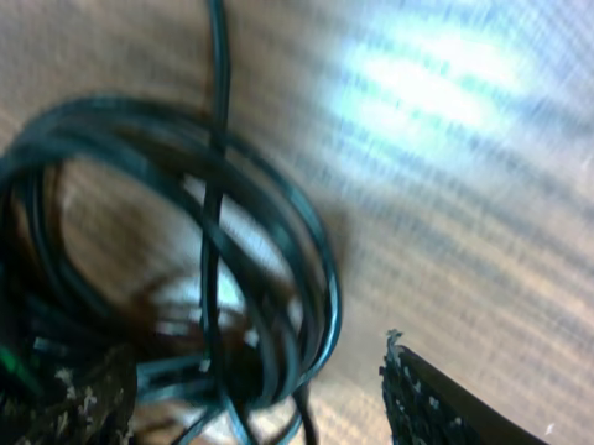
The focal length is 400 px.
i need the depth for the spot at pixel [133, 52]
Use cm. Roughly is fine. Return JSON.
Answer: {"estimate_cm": 13}
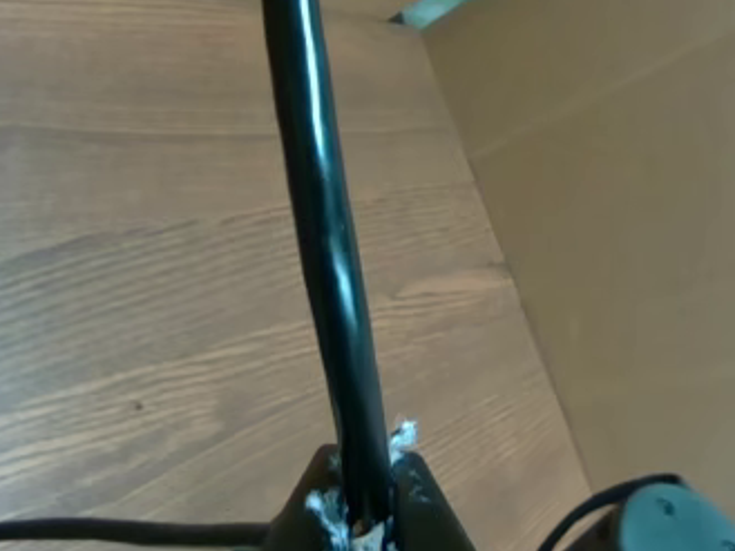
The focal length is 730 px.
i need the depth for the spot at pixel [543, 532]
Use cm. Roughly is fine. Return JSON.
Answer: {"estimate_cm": 94}
